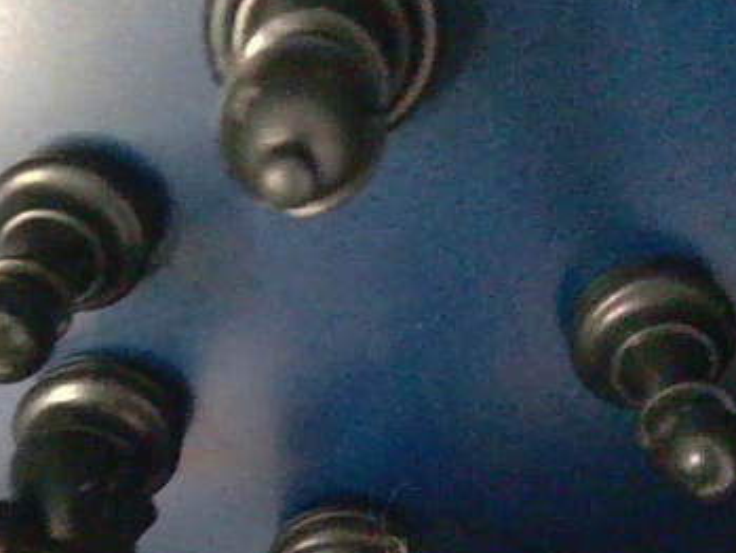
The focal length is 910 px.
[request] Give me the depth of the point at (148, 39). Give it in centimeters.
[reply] It's about 7.8 cm away.
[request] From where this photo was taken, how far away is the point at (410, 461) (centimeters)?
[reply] Maybe 10.0 cm.
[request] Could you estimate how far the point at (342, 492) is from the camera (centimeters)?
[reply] I'd say 10.3 cm.
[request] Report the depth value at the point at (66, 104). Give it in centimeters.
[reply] Maybe 8.1 cm.
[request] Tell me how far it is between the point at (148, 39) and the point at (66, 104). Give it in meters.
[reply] Approximately 0.010 m.
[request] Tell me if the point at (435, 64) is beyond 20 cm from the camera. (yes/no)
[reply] no
